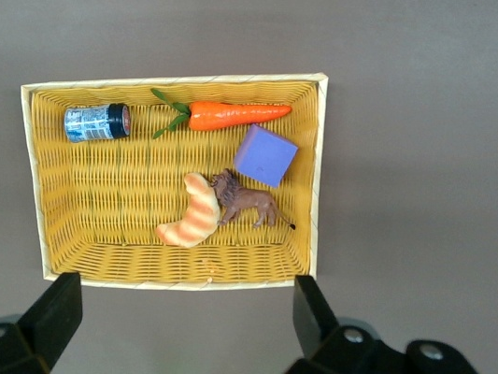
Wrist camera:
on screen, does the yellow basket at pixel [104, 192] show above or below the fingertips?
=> above
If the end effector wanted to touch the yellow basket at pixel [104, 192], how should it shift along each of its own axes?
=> 6.1 inches left; 1.9 inches down; 15.1 inches forward
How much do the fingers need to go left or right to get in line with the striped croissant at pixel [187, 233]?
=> 1.0 inches left
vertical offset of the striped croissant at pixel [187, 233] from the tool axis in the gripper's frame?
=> 3.9 inches down
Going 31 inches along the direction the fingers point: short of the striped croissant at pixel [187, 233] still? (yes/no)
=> no
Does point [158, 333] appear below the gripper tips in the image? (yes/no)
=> yes
